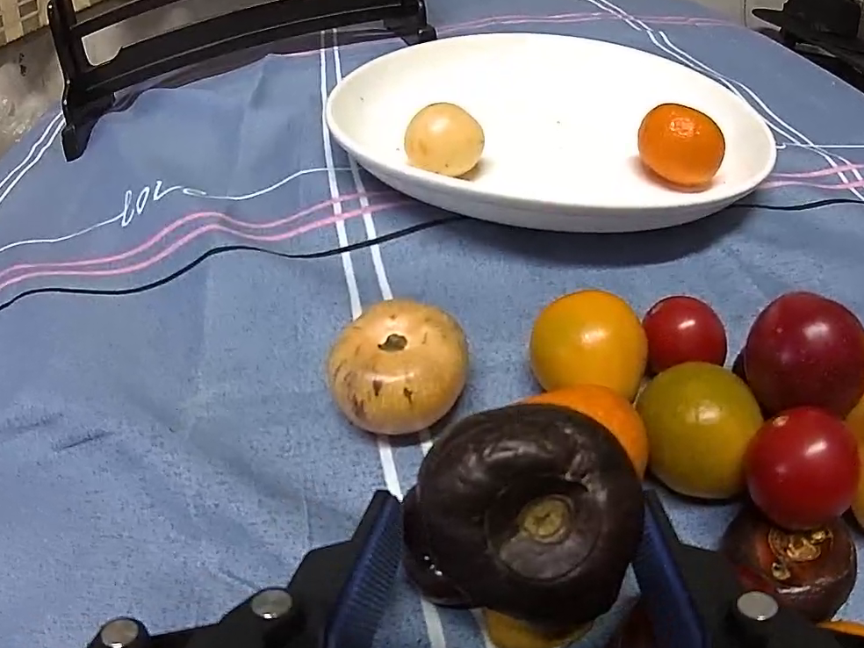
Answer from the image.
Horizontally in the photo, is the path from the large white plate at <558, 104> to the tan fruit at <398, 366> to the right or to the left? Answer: left
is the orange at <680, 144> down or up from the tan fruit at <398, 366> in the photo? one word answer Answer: up
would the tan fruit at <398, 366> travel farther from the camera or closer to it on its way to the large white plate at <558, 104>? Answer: farther
